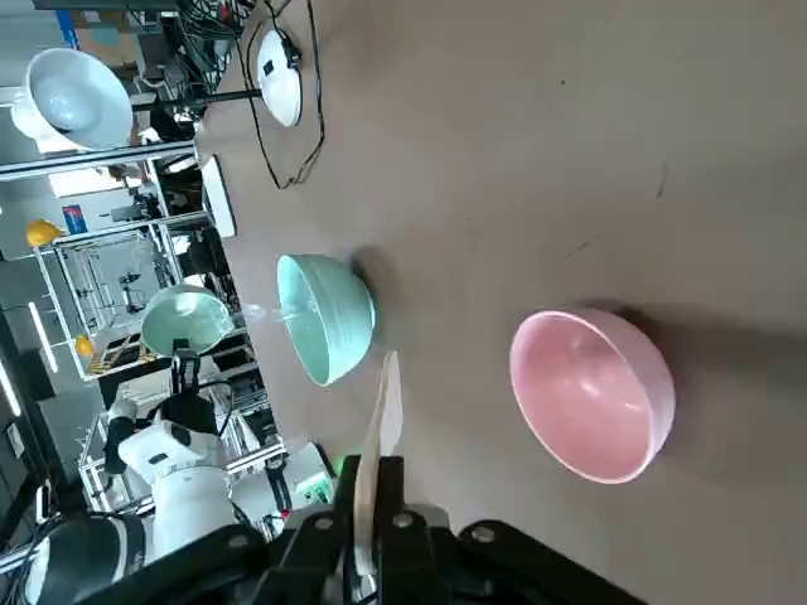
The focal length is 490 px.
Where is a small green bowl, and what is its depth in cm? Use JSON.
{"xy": [325, 303], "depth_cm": 62.5}
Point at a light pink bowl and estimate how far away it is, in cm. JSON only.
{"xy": [593, 381], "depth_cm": 36.2}
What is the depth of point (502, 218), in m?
0.418
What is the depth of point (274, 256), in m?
1.143
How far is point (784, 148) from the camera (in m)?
0.230
